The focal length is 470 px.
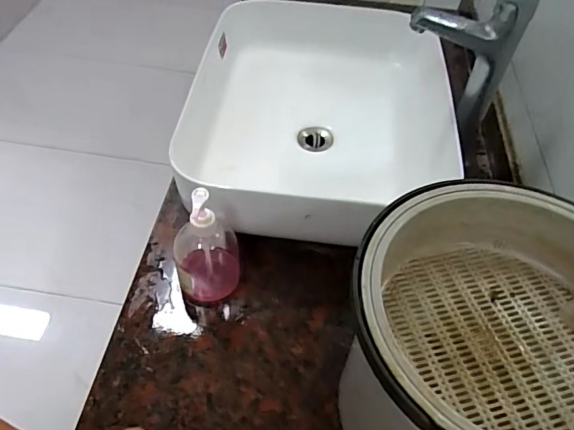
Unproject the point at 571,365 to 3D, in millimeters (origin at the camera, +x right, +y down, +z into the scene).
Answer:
(244, 129, 407)

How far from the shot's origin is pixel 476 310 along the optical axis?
0.434 m

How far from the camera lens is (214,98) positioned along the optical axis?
79.4cm

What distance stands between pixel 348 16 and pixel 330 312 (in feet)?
1.931

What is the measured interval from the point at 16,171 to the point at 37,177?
0.082 meters

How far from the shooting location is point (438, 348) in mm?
409

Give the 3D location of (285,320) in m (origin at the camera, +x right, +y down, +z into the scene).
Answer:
(-0.003, 0.141, 0.623)

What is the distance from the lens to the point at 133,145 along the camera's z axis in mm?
1795

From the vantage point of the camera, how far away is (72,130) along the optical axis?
1794 millimetres

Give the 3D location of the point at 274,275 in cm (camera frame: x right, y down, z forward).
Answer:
(-1.8, 8.8, 67.5)

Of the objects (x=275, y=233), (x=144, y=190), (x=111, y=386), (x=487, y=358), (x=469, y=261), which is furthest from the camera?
(x=144, y=190)

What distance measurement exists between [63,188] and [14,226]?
0.902ft

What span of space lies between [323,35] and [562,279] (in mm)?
667

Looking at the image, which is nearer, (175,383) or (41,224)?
(175,383)

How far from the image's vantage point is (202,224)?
55.1cm

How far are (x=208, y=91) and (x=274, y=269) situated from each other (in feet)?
1.066

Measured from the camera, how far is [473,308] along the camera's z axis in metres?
0.436

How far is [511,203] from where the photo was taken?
1.458 ft

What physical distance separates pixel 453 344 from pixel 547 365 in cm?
7.9

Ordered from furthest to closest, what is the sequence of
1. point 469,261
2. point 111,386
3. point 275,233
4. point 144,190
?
point 144,190 → point 275,233 → point 111,386 → point 469,261

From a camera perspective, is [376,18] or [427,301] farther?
[376,18]

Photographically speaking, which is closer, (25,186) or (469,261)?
(469,261)

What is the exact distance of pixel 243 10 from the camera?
909mm
